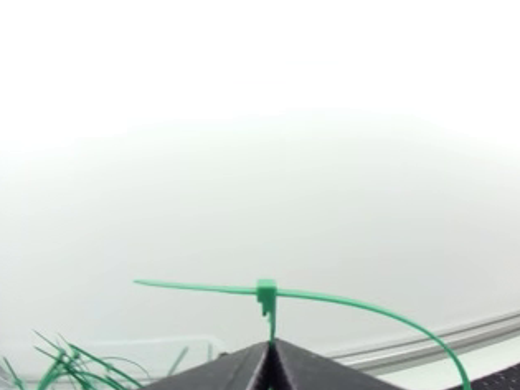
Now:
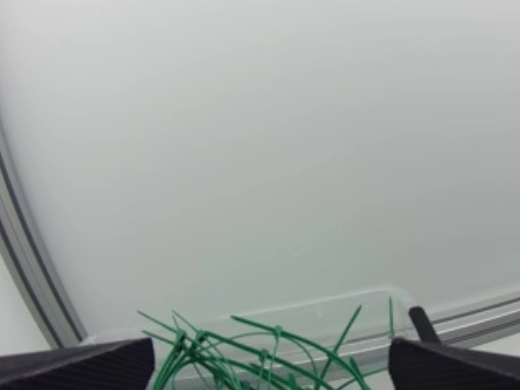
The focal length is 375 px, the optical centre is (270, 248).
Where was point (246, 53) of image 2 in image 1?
[132, 139]
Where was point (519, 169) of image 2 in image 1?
[349, 249]
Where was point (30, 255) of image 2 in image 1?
out of view
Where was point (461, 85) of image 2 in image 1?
[303, 180]
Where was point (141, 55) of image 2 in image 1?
[53, 125]
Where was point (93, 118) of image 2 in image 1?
[9, 169]
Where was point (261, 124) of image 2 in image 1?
[135, 197]
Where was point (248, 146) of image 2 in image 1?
[123, 213]
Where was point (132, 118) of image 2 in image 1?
[39, 176]
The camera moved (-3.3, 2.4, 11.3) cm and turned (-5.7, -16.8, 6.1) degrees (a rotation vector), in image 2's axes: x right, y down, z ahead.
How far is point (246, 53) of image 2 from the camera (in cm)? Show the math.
Match in image 1: (132, 139)
Lens distortion: too large to triangulate
Depth by eye ≈ 32.7 cm
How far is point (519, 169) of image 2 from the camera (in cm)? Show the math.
Match in image 1: (349, 249)
Lens distortion: too large to triangulate
Depth by eye ≈ 36.8 cm
